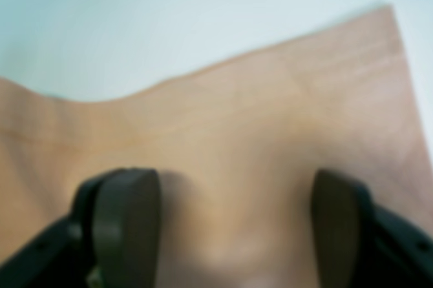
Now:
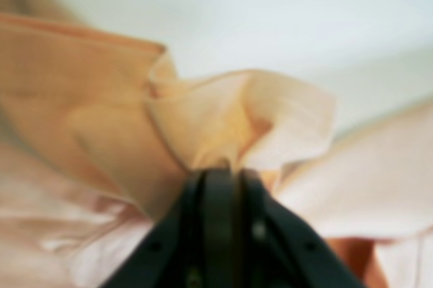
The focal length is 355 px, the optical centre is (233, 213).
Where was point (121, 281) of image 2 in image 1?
on the gripper
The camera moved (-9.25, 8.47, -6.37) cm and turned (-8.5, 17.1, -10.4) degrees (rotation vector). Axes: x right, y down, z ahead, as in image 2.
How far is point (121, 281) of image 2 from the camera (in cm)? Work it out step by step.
In image 1: it moves with the camera, so can't triangulate
Depth by eye ≈ 7.3 cm
